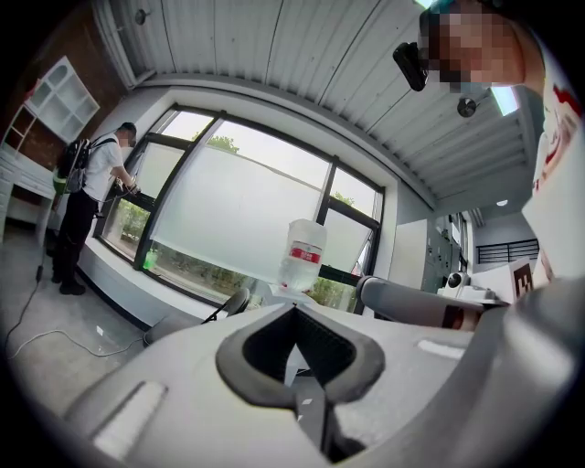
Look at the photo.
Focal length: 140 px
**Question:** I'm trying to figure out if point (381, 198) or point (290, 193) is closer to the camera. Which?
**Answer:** point (290, 193)

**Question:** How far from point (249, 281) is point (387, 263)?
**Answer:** 1.52 metres

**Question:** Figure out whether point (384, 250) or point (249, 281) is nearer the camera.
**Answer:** point (249, 281)

